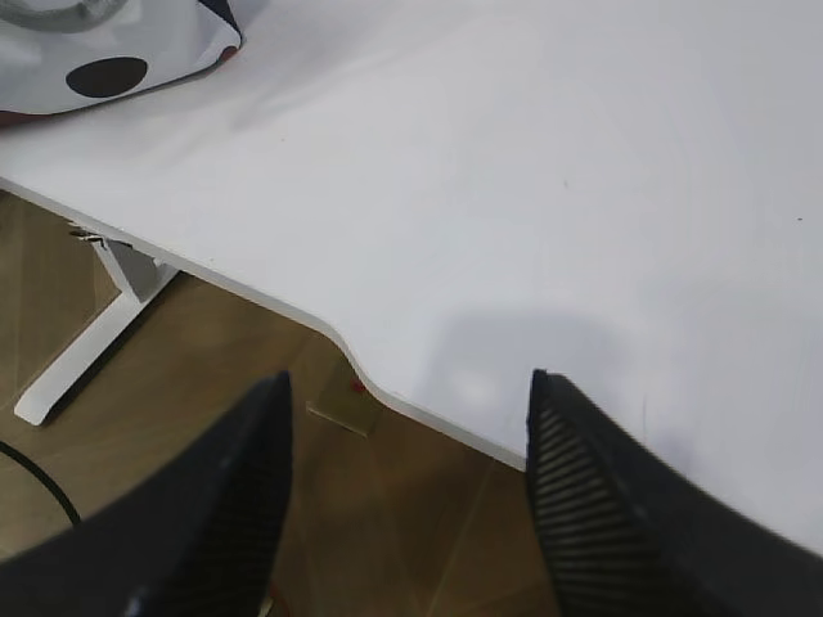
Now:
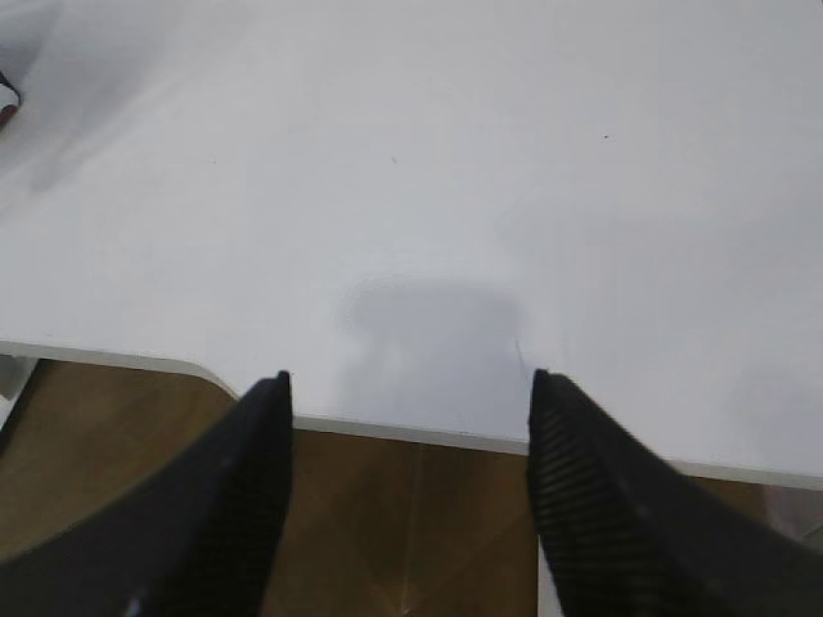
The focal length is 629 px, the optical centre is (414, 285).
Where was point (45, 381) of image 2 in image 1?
[176, 294]
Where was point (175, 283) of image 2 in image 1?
[327, 243]
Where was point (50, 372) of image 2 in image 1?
[183, 286]
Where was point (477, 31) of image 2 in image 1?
[682, 80]
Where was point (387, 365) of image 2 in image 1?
[500, 381]
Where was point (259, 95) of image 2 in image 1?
[449, 91]
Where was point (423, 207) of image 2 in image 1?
[578, 239]
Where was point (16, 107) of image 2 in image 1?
[236, 49]
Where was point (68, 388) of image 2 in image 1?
[191, 308]
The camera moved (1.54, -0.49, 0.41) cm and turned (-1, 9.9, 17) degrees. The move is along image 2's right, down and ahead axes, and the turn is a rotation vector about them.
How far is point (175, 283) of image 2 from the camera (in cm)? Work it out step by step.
Same point in image 1: (327, 243)
Lens distortion: small
Corrected for the turn = (327, 243) rotated by (1, -9.9, -17) degrees = (203, 275)
Disparity in x = 203 - 175 = 28 px
Pixels from centre = 203 - 414 = -211 px
Depth = (focal length × move right - pixels from centre × move ahead) / disparity = (629 × 1.54 - (-211) × 0.41) / 28 = (968.66 - (-86.51)) / 28 = 1055.17 / 28 = 37.7 cm
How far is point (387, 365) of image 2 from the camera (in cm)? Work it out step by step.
Same point in image 1: (500, 381)
Lens distortion: small
Corrected for the turn = (500, 381) rotated by (1, -9.9, -17) degrees = (415, 356)
Disparity in x = 415 - 387 = 28 px
Pixels from centre = 415 - 414 = 1 px
Depth = (focal length × move right - pixels from centre × move ahead) / disparity = (629 × 1.54 - 1 × 0.41) / 28 = (968.66 - 0.41) / 28 = 968.25 / 28 = 34.6 cm
